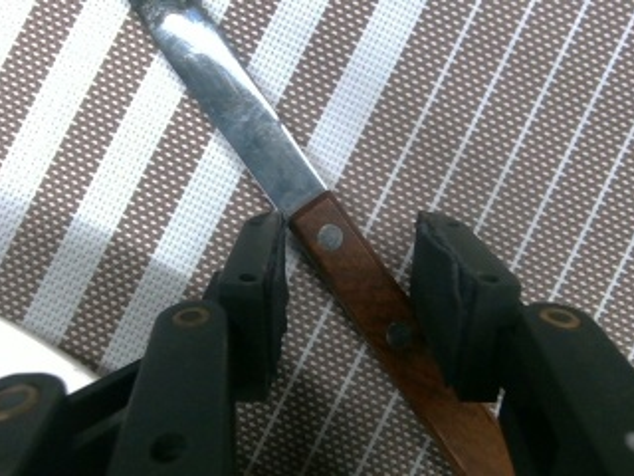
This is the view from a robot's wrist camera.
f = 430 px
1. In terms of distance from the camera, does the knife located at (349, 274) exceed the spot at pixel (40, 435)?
Yes
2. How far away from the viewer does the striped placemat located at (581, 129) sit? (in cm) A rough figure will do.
About 11 cm
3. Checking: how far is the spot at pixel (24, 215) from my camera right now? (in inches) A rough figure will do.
About 4 in
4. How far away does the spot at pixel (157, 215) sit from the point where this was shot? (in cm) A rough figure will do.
About 11 cm
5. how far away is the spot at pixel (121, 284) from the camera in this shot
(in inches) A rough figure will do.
About 4 in
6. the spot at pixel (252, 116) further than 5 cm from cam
Yes
